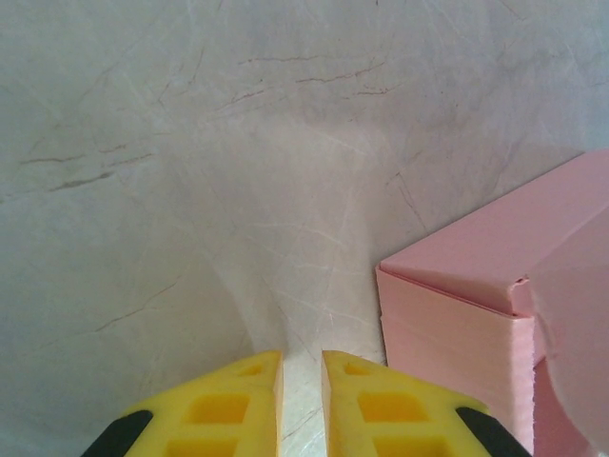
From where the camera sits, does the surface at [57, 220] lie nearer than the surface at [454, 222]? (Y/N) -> Y
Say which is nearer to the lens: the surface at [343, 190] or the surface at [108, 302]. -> The closer one is the surface at [108, 302].
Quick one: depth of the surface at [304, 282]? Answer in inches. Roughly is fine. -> Somewhere near 4 inches.
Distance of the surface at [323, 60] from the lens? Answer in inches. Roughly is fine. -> The surface at [323, 60] sits about 3 inches away.
